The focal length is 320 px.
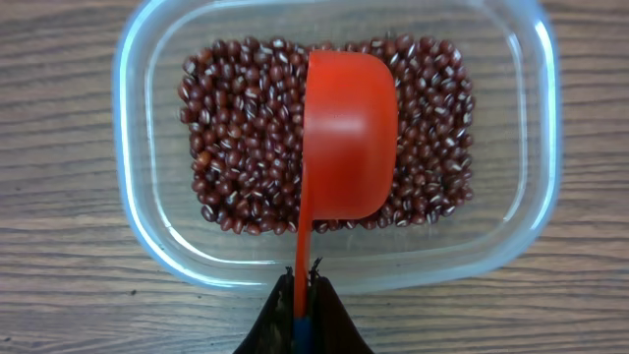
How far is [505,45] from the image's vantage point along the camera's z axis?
0.615 feet

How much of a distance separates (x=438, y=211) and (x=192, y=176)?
0.14 metres

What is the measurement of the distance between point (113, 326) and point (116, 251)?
4.5cm

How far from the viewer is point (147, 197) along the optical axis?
0.18m

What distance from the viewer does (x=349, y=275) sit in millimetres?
187

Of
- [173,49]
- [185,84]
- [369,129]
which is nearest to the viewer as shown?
[369,129]

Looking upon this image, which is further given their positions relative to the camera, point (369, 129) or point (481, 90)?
point (481, 90)

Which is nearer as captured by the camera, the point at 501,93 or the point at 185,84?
the point at 185,84

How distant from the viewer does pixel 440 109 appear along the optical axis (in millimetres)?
154

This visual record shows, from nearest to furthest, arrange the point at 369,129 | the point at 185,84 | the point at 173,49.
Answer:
the point at 369,129, the point at 185,84, the point at 173,49

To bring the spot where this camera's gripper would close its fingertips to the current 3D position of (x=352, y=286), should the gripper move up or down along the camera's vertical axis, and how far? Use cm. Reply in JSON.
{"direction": "down", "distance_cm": 3.0}

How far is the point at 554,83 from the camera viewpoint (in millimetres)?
189

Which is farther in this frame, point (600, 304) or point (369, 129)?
point (600, 304)

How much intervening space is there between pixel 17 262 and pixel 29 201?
3.6 cm

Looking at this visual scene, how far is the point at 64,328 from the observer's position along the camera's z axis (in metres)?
0.18

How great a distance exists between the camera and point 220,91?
0.472 ft

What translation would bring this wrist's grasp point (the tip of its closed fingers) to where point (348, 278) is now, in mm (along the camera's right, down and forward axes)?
(21, 25, 92)

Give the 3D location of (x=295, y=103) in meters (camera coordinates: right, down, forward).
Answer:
(-0.007, -0.032, 0.144)

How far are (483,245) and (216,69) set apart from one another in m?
0.18

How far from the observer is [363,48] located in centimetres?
15.2

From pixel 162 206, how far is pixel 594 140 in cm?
26.0

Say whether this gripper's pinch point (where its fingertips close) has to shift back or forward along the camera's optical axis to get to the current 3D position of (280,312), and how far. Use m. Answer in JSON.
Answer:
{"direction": "back", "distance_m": 0.026}

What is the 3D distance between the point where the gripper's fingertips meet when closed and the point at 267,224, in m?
0.06

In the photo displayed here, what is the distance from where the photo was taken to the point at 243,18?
182 millimetres

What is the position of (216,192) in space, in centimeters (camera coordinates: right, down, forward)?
(-4.5, 0.8, 15.0)

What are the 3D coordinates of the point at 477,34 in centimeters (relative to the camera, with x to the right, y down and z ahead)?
(9.7, -8.3, 18.7)

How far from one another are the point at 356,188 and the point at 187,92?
0.291 ft
